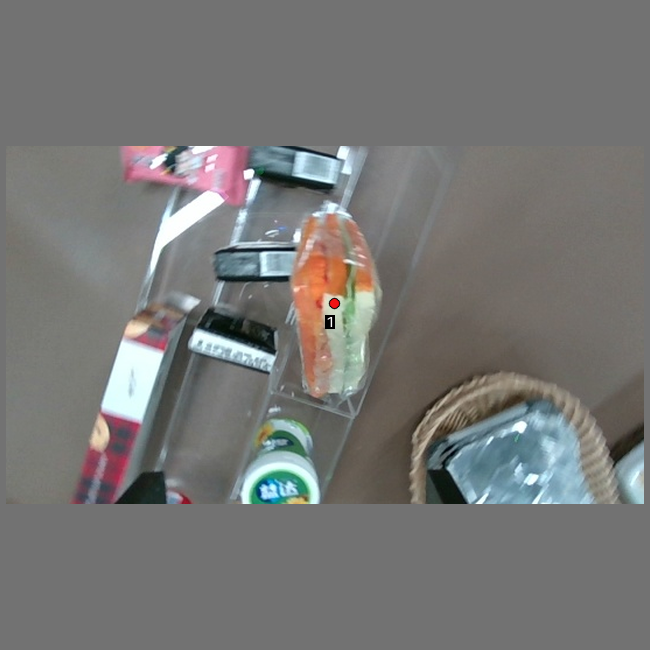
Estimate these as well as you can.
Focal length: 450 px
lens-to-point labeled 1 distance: 0.28 metres
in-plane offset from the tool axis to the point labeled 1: 0.01 metres right / 0.05 metres up
